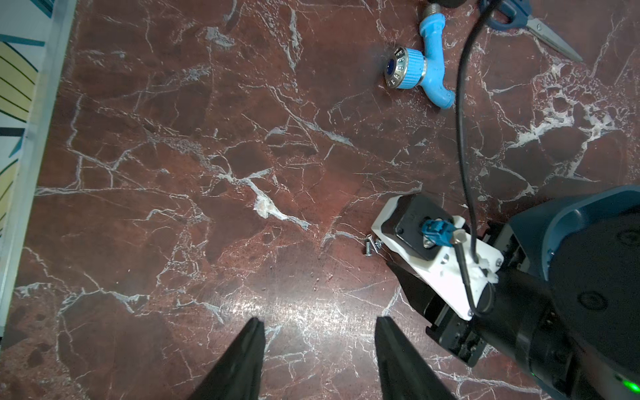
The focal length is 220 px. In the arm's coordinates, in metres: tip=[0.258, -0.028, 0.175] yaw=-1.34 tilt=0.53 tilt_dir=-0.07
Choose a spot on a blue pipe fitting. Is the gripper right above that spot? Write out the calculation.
Blue pipe fitting: at (412, 70)
Where the gripper would land: (294, 253)
Offset right in the picture ≈ 0.122 m
Offset up in the picture ≈ 0.186 m
Picture right, in the arm's axes = (cos(yaw), sin(yaw)) = (cos(-1.34), sin(-1.34)) = (0.229, -0.973)
Picture up, in the arm's axes = (-sin(yaw), cos(yaw)) = (0.973, 0.229)
Move = offset right × picture right + offset up × picture up = 0.122 × (0.229, -0.973) + 0.186 × (0.973, 0.229) = (0.209, -0.076) m
Goal = tip + move = (0.258, -0.028) + (0.209, -0.076) = (0.467, -0.104) m
Distance to move = √(0.209² + (-0.076)²) = 0.222 m
Lined up (within 0.02 m)? 0.222 ≥ 0.02, so no
